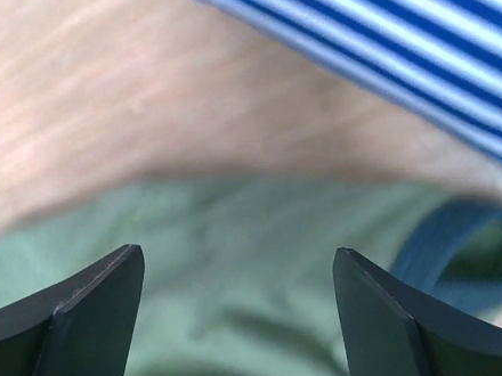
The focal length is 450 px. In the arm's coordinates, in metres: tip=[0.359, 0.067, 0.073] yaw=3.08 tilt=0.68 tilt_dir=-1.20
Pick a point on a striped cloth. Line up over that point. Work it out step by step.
Striped cloth: pixel (476, 29)
Where the gripper would land: (278, 213)
Offset right in the image ≈ 0.067 m
Offset up in the image ≈ 0.073 m
Image right, in the arm's axes = (cos(yaw), sin(yaw)) = (cos(3.08), sin(3.08)) = (-0.998, 0.062)
Image up, in the arm's axes = (-sin(yaw), cos(yaw)) = (-0.062, -0.998)
Move = offset right * image right + offset up * image up = 0.067 * (-0.998, 0.062) + 0.073 * (-0.062, -0.998) = (-0.071, -0.069) m
Target = tip + move = (0.359, 0.067) + (-0.071, -0.069) = (0.288, -0.002) m
Length of the move = sqrt((-0.071)^2 + (-0.069)^2) = 0.099 m
Lined up to begin with (within 0.02 m)? 0.099 >= 0.02, so no
